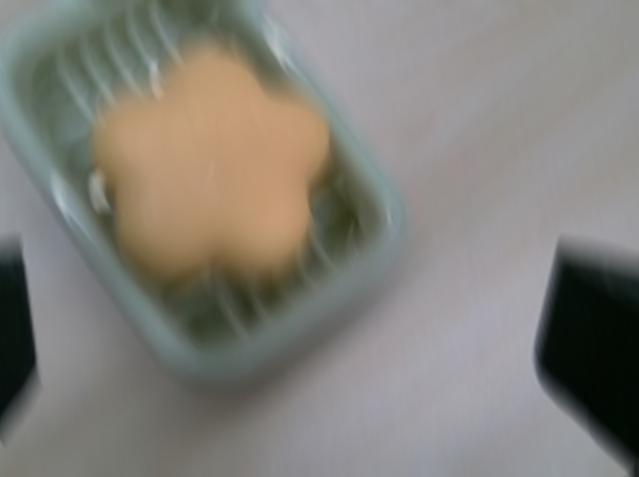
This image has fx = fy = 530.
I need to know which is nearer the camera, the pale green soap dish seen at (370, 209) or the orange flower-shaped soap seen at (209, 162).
the orange flower-shaped soap
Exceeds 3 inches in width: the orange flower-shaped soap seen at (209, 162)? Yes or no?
no
